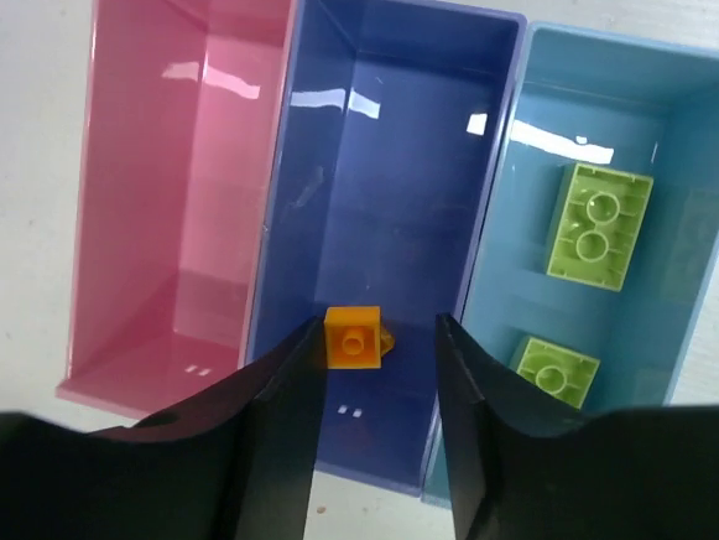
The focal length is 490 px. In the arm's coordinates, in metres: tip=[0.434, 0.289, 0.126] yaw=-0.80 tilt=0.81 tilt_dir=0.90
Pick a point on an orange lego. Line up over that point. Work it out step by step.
Orange lego: pixel (359, 339)
Where the gripper would land: (381, 326)
Offset right in the picture ≈ -0.005 m
Offset up in the picture ≈ -0.002 m
Picture right, in the arm's axes = (cos(yaw), sin(yaw)) = (cos(-0.80), sin(-0.80)) = (0.697, -0.717)
Picture up, in the arm's axes = (-sin(yaw), cos(yaw)) = (0.717, 0.697)
Move = offset right × picture right + offset up × picture up = -0.005 × (0.697, -0.717) + (-0.002) × (0.717, 0.697) = (-0.005, 0.002) m
Target = tip + move = (0.434, 0.289) + (-0.005, 0.002) = (0.429, 0.291) m
Distance to move = √((-0.005)² + 0.002²) = 0.005 m
Lined up to begin with (within 0.02 m)? 0.005 < 0.02, so yes
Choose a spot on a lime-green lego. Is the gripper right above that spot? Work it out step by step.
Lime-green lego: pixel (600, 207)
Where the gripper would land: (381, 326)
Offset right in the picture ≈ 0.080 m
Offset up in the picture ≈ 0.037 m
Picture right, in the arm's axes = (cos(yaw), sin(yaw)) = (cos(-0.80), sin(-0.80)) = (0.697, -0.717)
Picture up, in the arm's axes = (-sin(yaw), cos(yaw)) = (0.717, 0.697)
Move = offset right × picture right + offset up × picture up = 0.080 × (0.697, -0.717) + 0.037 × (0.717, 0.697) = (0.082, -0.032) m
Target = tip + move = (0.434, 0.289) + (0.082, -0.032) = (0.516, 0.257) m
Distance to move = √(0.082² + (-0.032)²) = 0.088 m
Lined up (within 0.02 m)? 0.088 ≥ 0.02, so no
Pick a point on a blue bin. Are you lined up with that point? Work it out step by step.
Blue bin: pixel (402, 83)
Where the gripper would land: (381, 326)
Offset right in the picture ≈ -0.004 m
Offset up in the picture ≈ 0.095 m
Picture right, in the arm's axes = (cos(yaw), sin(yaw)) = (cos(-0.80), sin(-0.80)) = (0.697, -0.717)
Picture up, in the arm's axes = (-sin(yaw), cos(yaw)) = (0.717, 0.697)
Move = offset right × picture right + offset up × picture up = -0.004 × (0.697, -0.717) + 0.095 × (0.717, 0.697) = (0.065, 0.069) m
Target = tip + move = (0.434, 0.289) + (0.065, 0.069) = (0.499, 0.358) m
Distance to move = √(0.065² + 0.069²) = 0.095 m
Lined up (within 0.02 m)? 0.095 ≥ 0.02, so no
